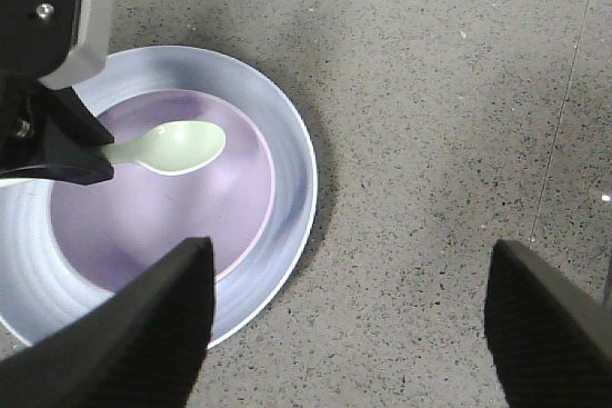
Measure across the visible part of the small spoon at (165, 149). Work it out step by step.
Physical size ≈ 3.1 cm
Opposite edges: (157, 125), (174, 175)
Size in pixels = √((174 - 157)² + (175 - 125)²) = 53 px
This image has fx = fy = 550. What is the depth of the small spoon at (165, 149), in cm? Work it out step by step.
Depth = focal length · physical size / size in pixels = 550 · 3.1 / 53 = 32.2 cm
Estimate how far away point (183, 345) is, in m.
0.097
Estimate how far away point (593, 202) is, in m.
0.382
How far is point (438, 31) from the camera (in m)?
0.448
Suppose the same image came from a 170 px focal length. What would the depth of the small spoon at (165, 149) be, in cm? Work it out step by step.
Depth = focal length · physical size / size in pixels = 170 · 3.1 / 53 = 9.9 cm
